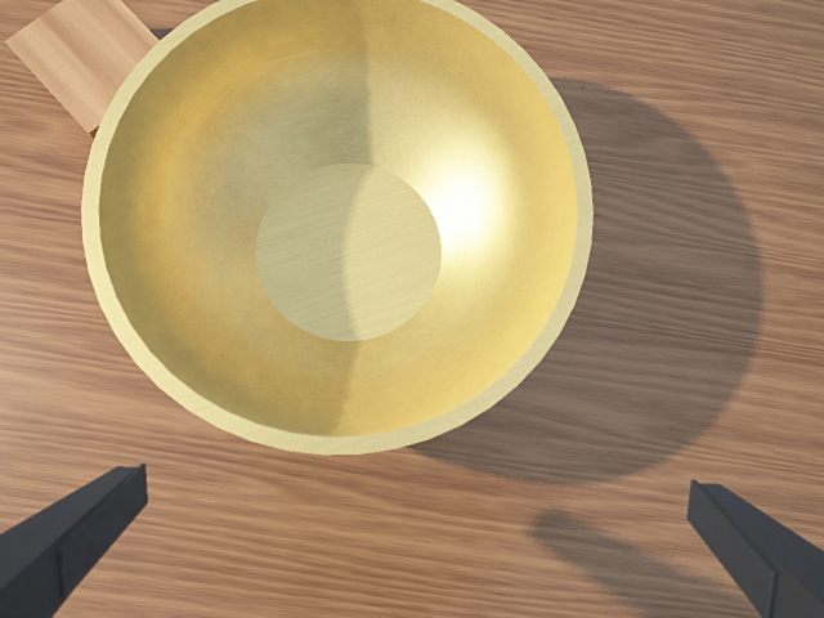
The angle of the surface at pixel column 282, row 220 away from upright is 90°.
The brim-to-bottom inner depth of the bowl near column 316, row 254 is 4.8 cm.
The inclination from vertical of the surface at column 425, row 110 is 42°.
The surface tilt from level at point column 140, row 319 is 83°.
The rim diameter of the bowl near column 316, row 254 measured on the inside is 12.4 cm.
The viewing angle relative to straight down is 12°.
